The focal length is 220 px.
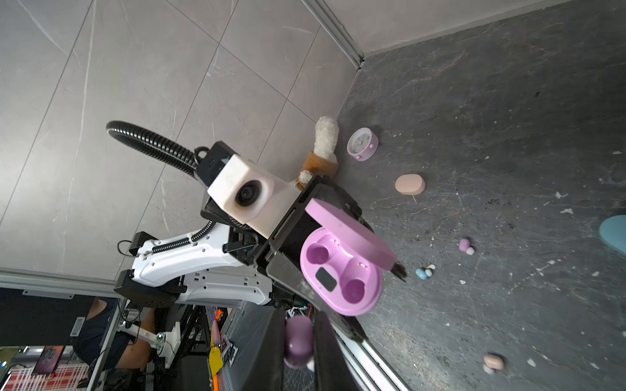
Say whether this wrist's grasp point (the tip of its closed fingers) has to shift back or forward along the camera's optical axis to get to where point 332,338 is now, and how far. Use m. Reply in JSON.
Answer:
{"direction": "back", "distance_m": 0.020}

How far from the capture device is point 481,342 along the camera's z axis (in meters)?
0.335

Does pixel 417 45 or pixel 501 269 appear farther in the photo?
pixel 417 45

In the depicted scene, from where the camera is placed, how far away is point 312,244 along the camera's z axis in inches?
6.08

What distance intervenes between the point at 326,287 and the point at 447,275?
1.205ft

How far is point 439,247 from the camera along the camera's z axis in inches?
16.54

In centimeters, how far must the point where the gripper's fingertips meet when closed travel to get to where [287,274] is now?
7.0

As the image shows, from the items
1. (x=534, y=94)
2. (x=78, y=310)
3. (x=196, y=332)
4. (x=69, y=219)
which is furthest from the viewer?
(x=196, y=332)

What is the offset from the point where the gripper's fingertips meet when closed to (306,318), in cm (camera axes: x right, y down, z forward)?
(0.4, -0.3, -0.3)

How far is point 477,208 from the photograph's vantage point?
0.395m

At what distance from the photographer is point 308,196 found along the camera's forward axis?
191mm

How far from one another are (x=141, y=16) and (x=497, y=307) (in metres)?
0.911

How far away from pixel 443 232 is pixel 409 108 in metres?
0.323

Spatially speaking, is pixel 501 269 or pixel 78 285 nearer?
pixel 501 269

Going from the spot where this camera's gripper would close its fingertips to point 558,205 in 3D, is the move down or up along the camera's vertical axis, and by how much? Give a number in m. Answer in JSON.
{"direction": "up", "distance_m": 0.038}

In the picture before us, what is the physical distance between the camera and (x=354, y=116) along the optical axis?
73.2 centimetres

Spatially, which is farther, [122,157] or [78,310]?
[78,310]

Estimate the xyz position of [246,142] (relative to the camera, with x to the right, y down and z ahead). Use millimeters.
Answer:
(-178, -170, 742)

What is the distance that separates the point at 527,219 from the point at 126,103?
86.5 cm

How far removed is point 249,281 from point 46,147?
557 mm

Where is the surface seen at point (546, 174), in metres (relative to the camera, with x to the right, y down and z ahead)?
(0.387, -0.033, 0.343)

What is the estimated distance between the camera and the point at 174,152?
0.569 ft

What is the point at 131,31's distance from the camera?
0.530 m

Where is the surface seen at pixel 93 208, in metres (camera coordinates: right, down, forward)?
(-0.549, 0.029, 0.585)

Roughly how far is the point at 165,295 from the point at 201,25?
0.635 metres

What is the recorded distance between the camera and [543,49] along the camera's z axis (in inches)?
15.77

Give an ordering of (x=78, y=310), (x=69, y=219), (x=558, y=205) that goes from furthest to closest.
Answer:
(x=78, y=310)
(x=69, y=219)
(x=558, y=205)
